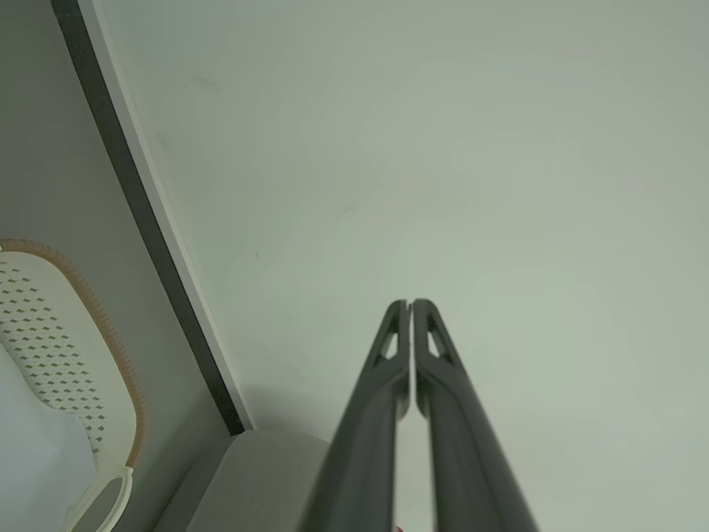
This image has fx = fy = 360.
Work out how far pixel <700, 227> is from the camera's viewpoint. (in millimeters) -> Approximately 517 millimeters
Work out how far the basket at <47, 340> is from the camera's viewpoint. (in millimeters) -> Approximately 429 millimeters
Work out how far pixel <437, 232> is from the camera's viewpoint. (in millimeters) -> Approximately 597 millimeters
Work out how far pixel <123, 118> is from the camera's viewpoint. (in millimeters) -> Approximately 587 millimeters
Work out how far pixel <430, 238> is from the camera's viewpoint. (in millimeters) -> Approximately 604 millimeters
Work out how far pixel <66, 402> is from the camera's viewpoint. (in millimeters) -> Approximately 462 millimeters
